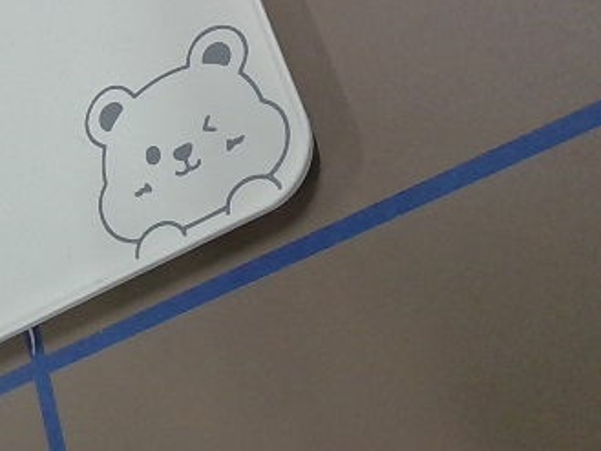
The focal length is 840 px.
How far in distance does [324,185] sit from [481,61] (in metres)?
0.091

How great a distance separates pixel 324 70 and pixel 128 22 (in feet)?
0.410

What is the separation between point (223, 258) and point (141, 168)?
7.0 centimetres

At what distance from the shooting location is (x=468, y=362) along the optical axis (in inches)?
14.29

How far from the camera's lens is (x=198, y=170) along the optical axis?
42.8cm

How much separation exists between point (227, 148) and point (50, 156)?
0.373 ft

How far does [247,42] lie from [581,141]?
6.71 inches

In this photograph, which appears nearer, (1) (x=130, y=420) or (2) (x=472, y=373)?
(2) (x=472, y=373)

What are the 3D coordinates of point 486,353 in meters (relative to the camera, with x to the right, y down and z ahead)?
(0.077, 0.053, 0.361)

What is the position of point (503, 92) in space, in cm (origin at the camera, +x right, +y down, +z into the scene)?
(8.9, -5.9, 37.7)

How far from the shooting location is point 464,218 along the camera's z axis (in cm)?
37.4

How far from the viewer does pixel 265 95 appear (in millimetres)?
420

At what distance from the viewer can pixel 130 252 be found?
1.427 ft

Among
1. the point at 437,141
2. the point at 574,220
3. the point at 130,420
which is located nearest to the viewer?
the point at 574,220

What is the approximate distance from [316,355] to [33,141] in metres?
0.211

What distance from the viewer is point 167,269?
0.427 m

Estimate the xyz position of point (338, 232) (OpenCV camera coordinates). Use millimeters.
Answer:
(18, 3, 395)

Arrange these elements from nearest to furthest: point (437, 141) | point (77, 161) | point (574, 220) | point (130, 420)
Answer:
1. point (574, 220)
2. point (437, 141)
3. point (130, 420)
4. point (77, 161)

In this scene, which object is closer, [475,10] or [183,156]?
[475,10]

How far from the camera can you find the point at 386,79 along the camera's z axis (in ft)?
1.309

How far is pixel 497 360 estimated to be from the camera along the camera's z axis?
35.9 centimetres

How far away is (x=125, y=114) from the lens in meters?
0.453

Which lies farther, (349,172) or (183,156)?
(183,156)
